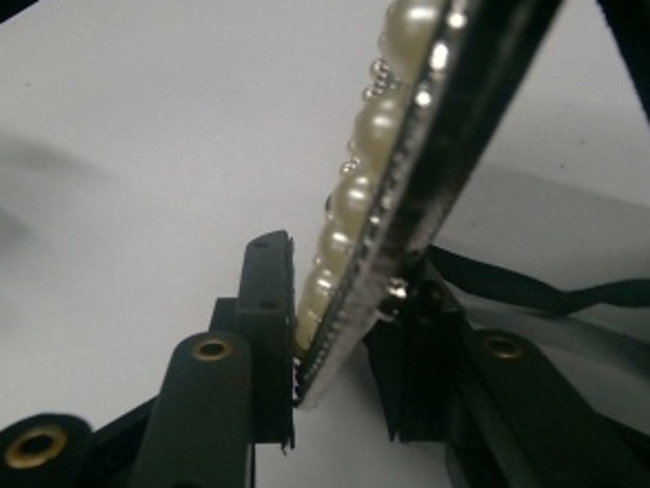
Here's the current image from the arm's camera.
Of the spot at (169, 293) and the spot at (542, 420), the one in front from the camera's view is the spot at (542, 420).
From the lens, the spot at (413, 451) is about 12.4 cm away.
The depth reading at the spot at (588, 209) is 16.2 cm.
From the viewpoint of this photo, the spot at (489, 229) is 16.4 cm away.
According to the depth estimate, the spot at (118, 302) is 17.3 cm from the camera.
